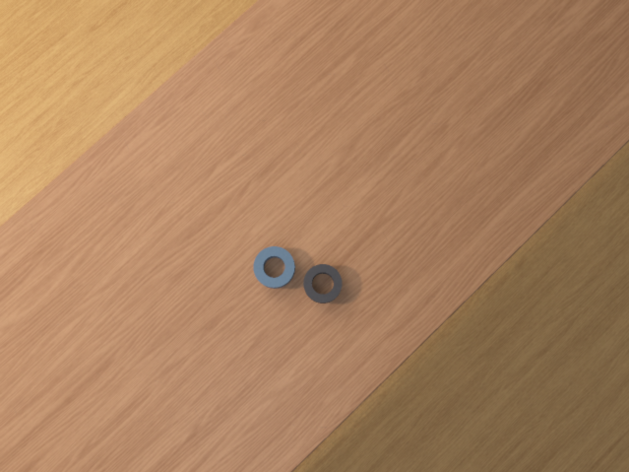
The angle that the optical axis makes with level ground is 81°.
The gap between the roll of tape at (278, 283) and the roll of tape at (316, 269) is 17 mm.
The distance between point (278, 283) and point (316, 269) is 59 mm.
